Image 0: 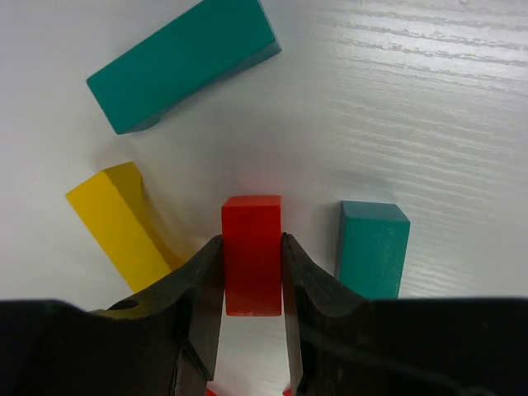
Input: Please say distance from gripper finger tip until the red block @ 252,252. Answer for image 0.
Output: 0.4 inches.
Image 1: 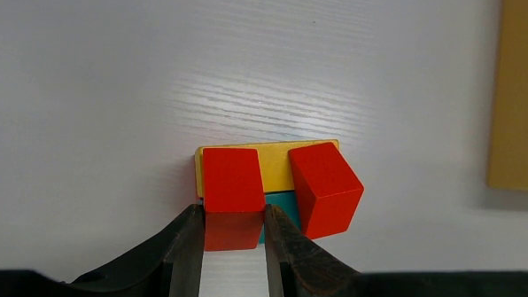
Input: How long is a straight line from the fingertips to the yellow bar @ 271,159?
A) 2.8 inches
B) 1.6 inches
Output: B)
